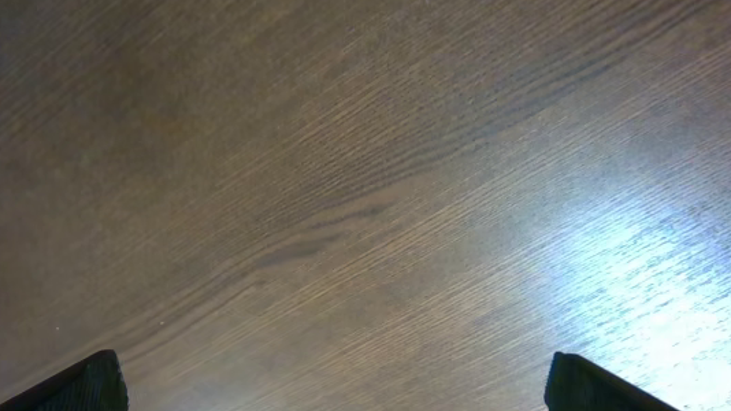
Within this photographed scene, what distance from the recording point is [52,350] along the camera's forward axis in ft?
1.050

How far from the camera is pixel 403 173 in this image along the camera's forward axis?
28.7 centimetres

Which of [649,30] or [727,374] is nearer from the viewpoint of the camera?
[649,30]

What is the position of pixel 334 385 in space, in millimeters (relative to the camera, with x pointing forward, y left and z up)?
(319, 23, -130)

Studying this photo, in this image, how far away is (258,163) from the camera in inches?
11.35

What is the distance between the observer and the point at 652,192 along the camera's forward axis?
28.6 cm

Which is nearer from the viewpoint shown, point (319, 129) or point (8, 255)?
point (319, 129)

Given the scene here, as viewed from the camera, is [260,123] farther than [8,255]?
No

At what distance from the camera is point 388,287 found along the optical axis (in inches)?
11.91

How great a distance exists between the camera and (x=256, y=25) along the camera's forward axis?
0.271 meters

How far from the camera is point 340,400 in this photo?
0.321 meters

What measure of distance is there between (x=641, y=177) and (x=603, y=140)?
0.034 metres

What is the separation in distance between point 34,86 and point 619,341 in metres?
0.427

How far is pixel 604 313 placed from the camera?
30.2 cm

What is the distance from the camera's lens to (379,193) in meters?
0.290

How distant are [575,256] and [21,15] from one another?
0.391 m

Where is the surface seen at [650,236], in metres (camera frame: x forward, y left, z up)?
(0.291, -0.181, -0.020)

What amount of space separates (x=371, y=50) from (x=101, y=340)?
0.930ft

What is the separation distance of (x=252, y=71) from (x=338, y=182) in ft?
0.291

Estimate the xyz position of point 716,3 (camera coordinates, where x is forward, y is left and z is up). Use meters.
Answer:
(0.264, -0.199, 0.115)

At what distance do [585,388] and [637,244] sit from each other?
0.247 m
